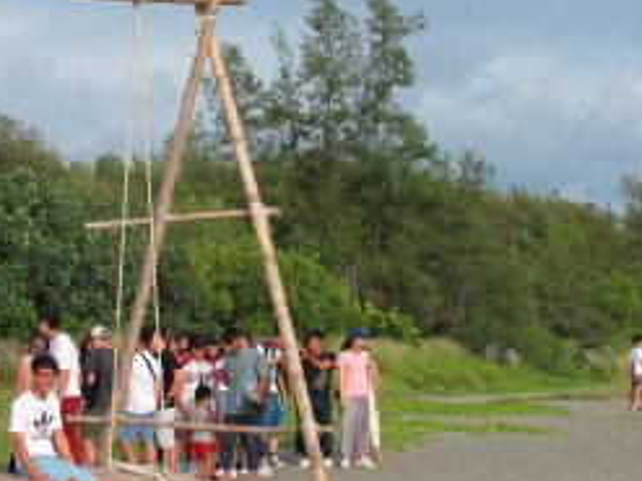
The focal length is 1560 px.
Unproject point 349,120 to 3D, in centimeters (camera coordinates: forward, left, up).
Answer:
(6282, -115, 481)

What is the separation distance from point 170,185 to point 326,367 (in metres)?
6.53

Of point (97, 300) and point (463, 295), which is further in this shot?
point (463, 295)

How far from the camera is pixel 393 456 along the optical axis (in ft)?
73.3

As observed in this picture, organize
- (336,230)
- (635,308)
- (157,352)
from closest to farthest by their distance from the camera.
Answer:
(157,352) < (336,230) < (635,308)

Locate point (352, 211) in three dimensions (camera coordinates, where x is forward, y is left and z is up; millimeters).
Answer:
(61603, -1232, 1126)

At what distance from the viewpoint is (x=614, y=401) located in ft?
142

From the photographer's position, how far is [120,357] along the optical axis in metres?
13.6

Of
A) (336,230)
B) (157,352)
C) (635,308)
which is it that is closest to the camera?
(157,352)

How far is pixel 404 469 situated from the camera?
2027cm

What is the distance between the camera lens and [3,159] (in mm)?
59536

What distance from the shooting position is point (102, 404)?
1677 centimetres

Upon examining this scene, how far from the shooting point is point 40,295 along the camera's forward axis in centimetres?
4058

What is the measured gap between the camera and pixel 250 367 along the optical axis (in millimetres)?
18782

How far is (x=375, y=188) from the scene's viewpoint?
61720mm

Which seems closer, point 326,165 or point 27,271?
point 27,271

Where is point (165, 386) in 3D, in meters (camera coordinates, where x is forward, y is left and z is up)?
(18.93, 1.90, -1.78)

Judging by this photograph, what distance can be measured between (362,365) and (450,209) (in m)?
42.4

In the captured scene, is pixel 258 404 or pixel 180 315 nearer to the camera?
pixel 258 404

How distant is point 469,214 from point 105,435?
50.0 meters

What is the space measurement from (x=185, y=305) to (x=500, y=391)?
43.4 feet

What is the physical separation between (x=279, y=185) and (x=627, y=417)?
29.7m

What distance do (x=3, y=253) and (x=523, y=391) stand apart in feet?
62.7
